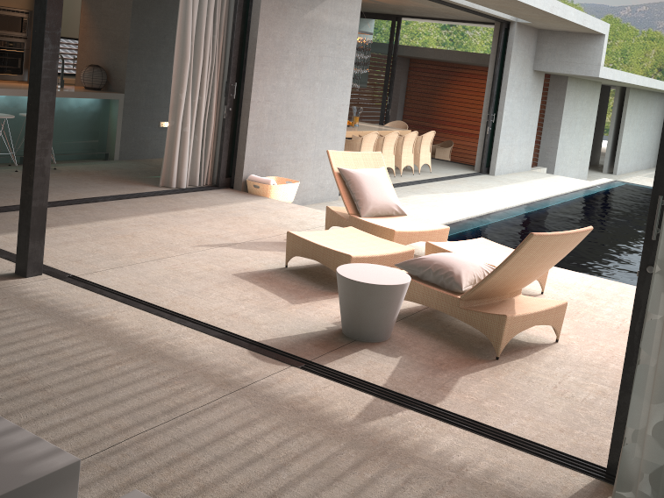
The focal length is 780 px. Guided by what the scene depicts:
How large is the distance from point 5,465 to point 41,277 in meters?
2.89

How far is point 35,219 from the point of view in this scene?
525cm

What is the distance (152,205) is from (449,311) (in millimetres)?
4061

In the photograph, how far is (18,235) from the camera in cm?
531

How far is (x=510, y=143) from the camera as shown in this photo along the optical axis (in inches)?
655

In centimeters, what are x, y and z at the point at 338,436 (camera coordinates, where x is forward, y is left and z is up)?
(362, -3, -83)

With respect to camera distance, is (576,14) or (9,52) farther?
(576,14)

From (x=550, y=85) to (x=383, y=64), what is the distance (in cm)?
457

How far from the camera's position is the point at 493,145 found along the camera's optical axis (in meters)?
16.2

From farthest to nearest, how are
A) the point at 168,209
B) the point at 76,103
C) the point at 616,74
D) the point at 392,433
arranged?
1. the point at 616,74
2. the point at 76,103
3. the point at 168,209
4. the point at 392,433

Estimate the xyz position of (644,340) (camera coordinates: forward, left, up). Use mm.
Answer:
(3073, -1237, -363)

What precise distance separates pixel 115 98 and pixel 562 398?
7724 millimetres

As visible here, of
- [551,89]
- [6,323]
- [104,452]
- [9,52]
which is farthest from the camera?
[551,89]

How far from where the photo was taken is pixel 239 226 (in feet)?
24.8

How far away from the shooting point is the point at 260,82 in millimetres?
9238

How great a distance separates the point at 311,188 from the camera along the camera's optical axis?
35.0 feet

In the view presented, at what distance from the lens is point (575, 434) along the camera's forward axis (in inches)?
155

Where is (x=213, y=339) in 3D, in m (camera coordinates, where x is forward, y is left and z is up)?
(4.59, 0.68, -0.51)

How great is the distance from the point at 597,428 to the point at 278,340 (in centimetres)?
186

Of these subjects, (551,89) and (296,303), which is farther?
(551,89)

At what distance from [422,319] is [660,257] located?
2.56 meters

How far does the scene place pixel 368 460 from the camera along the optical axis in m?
3.43

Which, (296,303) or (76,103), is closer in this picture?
(296,303)
